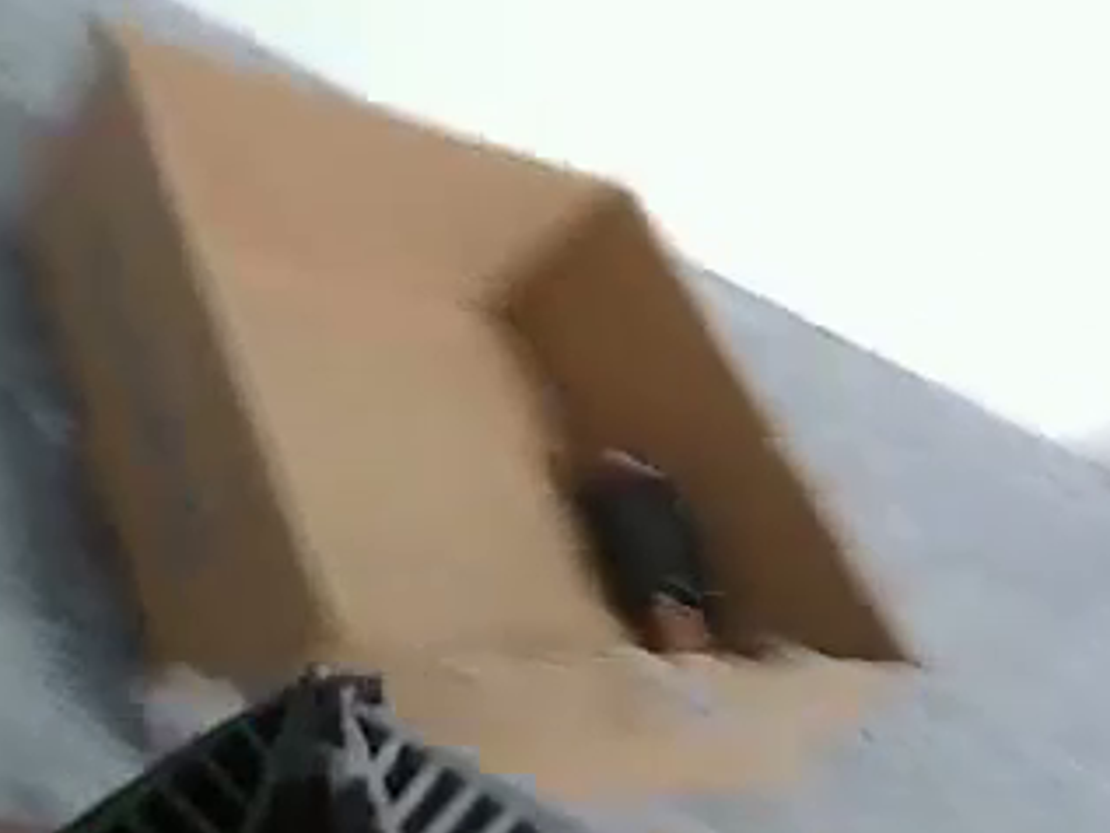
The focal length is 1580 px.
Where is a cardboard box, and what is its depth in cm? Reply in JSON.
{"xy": [341, 320], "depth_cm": 37.9}
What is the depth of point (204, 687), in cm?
25.9
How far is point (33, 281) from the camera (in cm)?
32.6
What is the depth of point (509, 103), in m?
0.475
